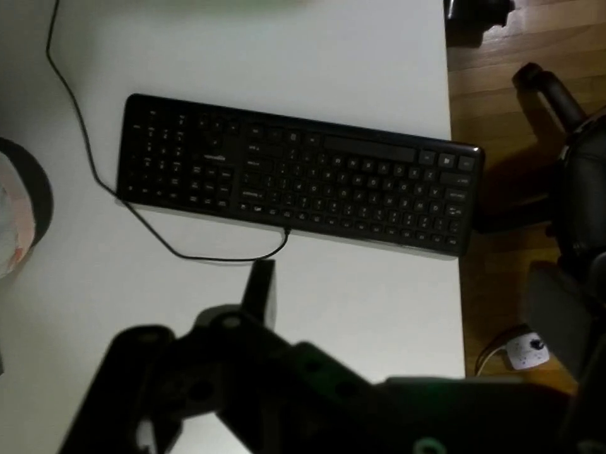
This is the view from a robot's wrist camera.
(1) Width across the keyboard, please.
(1) 20.7 centimeters (2) 13.6 centimeters
Solution: 2
(2) The keyboard length?
(1) 45.1 centimeters (2) 92.5 centimeters (3) 189.8 centimeters
Solution: 1
(3) Estimate the distance between the camera and the keyboard.
(1) 57.5 centimeters (2) 39.0 centimeters (3) 84.7 centimeters (4) 26.4 centimeters
Solution: 1
